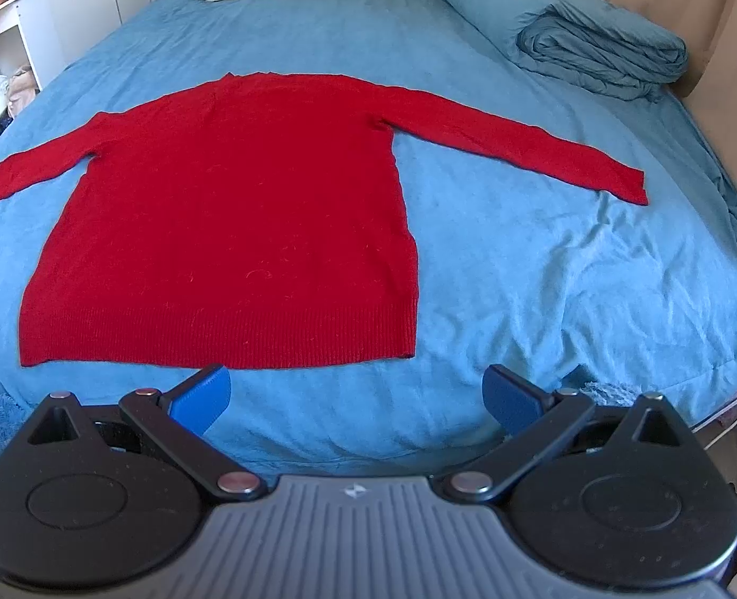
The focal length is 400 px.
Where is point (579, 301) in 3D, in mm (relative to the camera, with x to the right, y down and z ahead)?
(204, 4, 344)

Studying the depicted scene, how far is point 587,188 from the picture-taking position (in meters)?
0.459

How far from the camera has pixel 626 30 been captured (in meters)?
0.536

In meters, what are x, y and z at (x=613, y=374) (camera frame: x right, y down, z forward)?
(0.229, 0.072, 0.313)

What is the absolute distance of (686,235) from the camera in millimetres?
423

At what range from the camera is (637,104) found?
26.08 inches

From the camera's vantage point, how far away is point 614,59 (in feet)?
1.998

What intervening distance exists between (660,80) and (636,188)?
17.86 inches

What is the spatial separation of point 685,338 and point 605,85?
0.632m

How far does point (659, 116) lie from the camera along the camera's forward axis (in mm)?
634

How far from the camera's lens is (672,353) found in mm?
327

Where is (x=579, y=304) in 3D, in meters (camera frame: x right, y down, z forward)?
(0.203, 0.006, 0.342)

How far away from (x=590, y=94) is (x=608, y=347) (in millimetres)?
636

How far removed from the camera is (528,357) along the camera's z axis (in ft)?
1.021

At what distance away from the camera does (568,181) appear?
0.459m

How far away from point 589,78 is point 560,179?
0.435 metres
